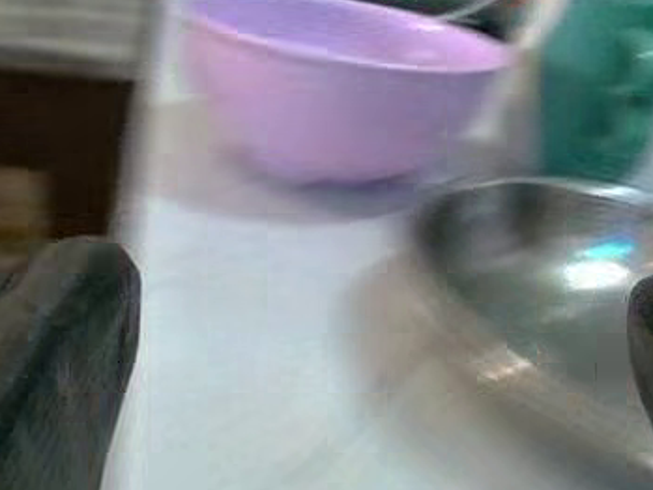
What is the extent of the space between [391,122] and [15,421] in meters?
0.226

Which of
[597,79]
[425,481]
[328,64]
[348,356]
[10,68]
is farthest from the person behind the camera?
[10,68]

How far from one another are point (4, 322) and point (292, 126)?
0.221 meters

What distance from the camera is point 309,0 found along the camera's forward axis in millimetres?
374

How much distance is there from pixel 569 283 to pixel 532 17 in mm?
157

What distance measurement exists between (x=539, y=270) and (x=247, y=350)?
10.7 centimetres

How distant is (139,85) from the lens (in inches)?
18.31

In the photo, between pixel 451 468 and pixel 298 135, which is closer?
pixel 451 468

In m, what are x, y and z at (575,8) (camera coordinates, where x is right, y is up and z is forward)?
(0.109, 0.104, 0.330)

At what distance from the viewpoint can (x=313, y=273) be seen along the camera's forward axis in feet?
0.828

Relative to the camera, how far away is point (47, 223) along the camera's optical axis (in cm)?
52.1

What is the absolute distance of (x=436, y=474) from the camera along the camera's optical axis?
0.602 ft

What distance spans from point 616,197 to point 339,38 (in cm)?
16.5

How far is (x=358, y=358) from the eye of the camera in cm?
21.7

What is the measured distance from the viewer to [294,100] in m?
0.277

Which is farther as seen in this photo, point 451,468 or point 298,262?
point 298,262

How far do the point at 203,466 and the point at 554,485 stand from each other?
8.5cm

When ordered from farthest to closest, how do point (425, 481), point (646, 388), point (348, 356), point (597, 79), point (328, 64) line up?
point (597, 79) > point (328, 64) > point (348, 356) > point (425, 481) > point (646, 388)

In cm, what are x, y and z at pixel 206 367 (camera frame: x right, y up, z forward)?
(-3.2, -3.3, 20.5)

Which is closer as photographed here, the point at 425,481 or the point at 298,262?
the point at 425,481

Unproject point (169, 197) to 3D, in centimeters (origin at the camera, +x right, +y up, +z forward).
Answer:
(-6.0, 1.8, 29.1)

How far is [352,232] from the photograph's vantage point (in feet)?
0.914

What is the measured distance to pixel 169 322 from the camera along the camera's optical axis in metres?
0.222
